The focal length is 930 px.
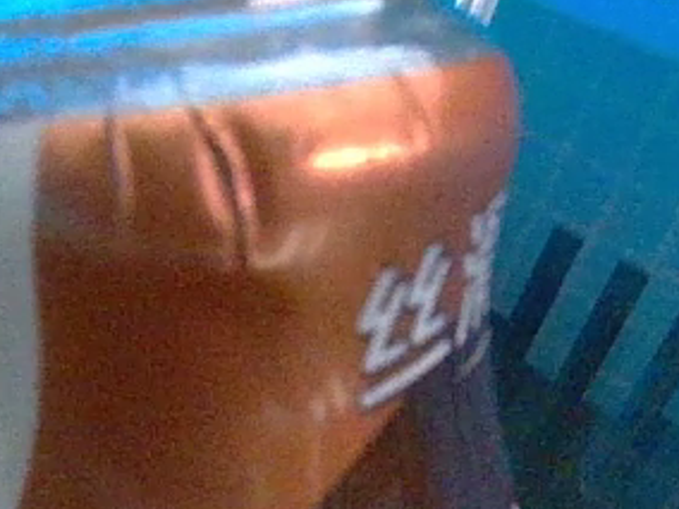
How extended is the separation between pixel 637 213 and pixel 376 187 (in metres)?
0.51

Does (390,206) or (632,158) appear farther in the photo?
(632,158)

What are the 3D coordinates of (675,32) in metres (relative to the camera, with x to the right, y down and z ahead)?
(0.173, -0.114, 0.517)

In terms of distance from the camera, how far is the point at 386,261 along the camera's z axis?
0.06 m

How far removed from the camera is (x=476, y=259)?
0.06 m

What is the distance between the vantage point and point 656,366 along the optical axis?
539 millimetres

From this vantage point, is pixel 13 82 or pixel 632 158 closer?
pixel 13 82

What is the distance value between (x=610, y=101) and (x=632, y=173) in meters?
0.04

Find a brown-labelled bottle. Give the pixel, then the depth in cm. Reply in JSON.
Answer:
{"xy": [204, 507], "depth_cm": 5.1}

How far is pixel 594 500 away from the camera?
0.57m

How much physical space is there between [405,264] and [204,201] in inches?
0.51

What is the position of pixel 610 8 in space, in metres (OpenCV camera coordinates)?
(0.145, -0.131, 0.535)

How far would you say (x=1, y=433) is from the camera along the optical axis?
0.168ft

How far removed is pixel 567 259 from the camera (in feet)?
1.85

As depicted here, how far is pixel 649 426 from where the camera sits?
0.55 m

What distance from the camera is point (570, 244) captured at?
1.845 ft
